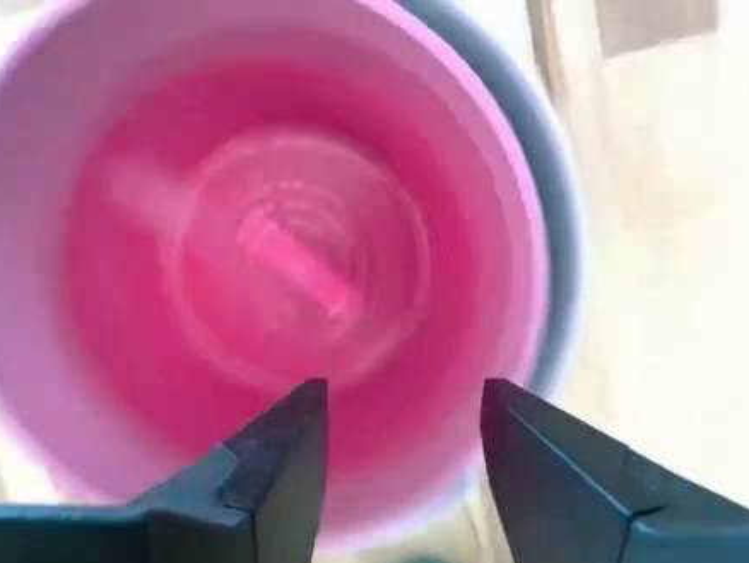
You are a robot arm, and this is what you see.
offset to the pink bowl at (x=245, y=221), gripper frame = left 48 mm / up 18 mm / forward 103 mm
